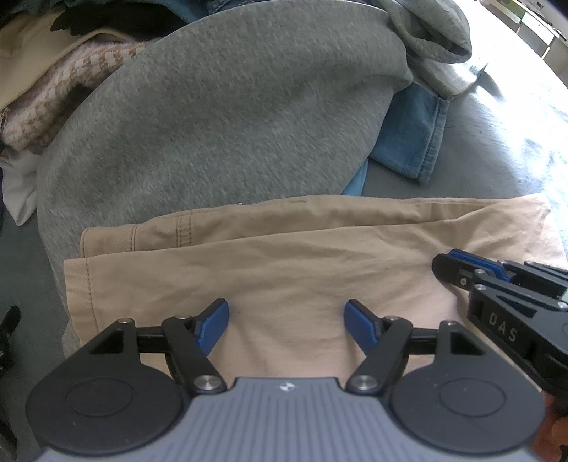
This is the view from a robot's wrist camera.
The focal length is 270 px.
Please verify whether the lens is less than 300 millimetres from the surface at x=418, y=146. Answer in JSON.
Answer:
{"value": true}
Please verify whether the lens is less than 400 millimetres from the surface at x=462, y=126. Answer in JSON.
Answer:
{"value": true}
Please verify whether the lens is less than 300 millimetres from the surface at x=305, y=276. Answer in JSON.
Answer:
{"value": true}
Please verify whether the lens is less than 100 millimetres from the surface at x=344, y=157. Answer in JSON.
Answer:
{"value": false}
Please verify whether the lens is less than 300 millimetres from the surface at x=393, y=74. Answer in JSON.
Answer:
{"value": true}
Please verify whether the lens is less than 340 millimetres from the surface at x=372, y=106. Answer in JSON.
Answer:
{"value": true}
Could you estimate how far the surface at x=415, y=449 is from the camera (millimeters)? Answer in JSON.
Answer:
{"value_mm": 36}
